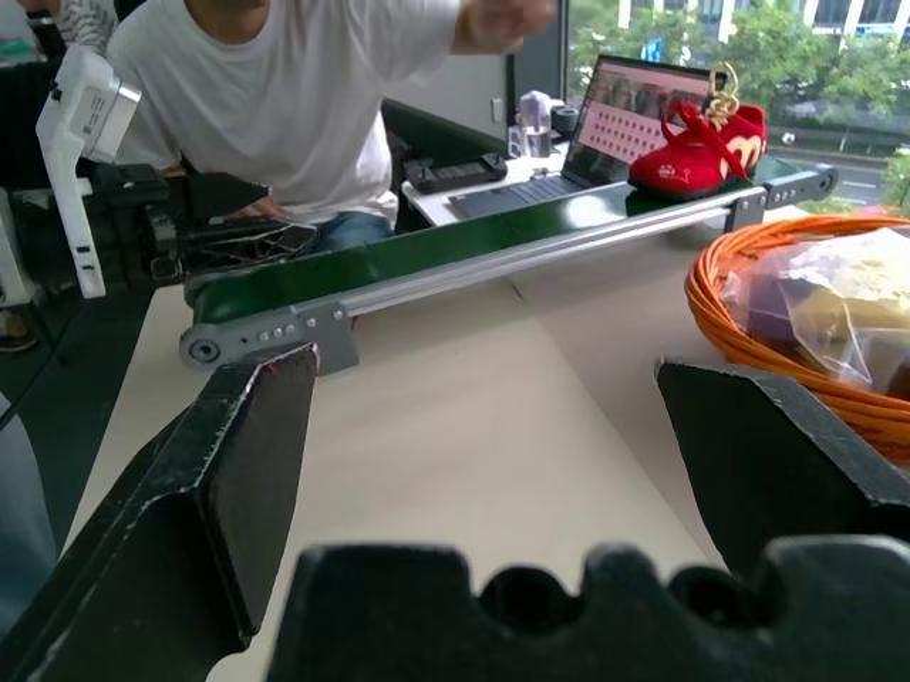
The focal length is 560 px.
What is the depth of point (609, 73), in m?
0.713
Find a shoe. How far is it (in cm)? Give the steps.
Pixel: (718, 148)
Endpoints: (653, 151), (764, 151)
Span in pixels = 764 - 653 = 111 px
Real span ≈ 10.0 cm
Depth = focal length * real span / span in pixels = 560 * 10.0 / 111 = 50.5 cm
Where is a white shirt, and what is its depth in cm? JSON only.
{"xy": [276, 110], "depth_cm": 82.2}
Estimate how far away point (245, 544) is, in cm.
6.7
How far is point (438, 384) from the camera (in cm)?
39.8
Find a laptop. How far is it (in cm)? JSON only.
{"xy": [630, 93], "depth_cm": 67.6}
